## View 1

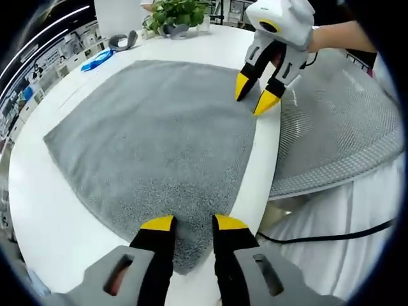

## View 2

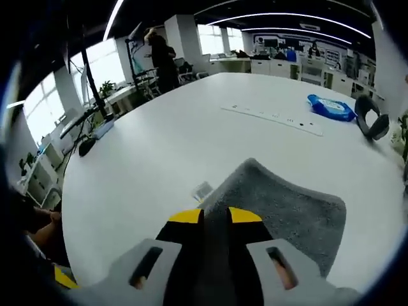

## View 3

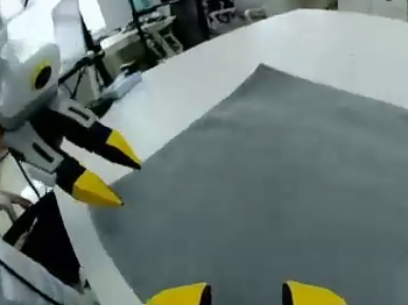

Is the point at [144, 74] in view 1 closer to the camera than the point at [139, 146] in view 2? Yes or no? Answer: Yes.
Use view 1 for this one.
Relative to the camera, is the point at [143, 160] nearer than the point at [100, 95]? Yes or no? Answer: Yes.
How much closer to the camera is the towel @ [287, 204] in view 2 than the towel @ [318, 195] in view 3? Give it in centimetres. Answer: 6.7
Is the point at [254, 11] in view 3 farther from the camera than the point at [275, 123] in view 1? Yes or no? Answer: Yes.
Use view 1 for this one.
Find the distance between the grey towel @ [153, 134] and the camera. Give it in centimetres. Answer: 17.0
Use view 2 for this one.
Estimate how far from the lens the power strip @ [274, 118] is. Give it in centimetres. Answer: 30.9
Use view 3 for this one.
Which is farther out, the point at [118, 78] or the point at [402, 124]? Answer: point at [118, 78]
